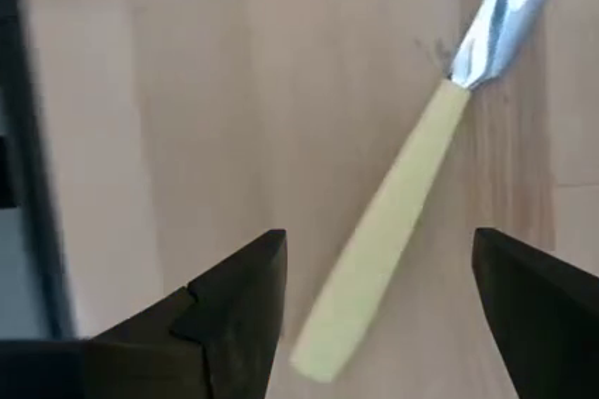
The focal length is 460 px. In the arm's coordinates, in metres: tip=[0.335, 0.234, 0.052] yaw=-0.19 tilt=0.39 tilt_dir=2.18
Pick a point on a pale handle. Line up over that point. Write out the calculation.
Pale handle: at (378, 247)
Where the gripper would land: (402, 217)
Error right in the picture ≈ -0.007 m
Error up in the picture ≈ -0.010 m
Picture right, in the arm's axes = (cos(yaw), sin(yaw)) = (cos(-0.19), sin(-0.19)) = (0.982, -0.189)
Picture up, in the arm's axes = (-sin(yaw), cos(yaw)) = (0.189, 0.982)
Move = error right × picture right + error up × picture up = -0.007 × (0.982, -0.189) + (-0.010) × (0.189, 0.982) = (-0.009, -0.008) m
Goal = tip + move = (0.335, 0.234) + (-0.009, -0.008) = (0.326, 0.226) m
Distance to move = √((-0.009)² + (-0.008)²) = 0.012 m
Lined up already (within 0.02 m)? 0.012 < 0.02, so yes
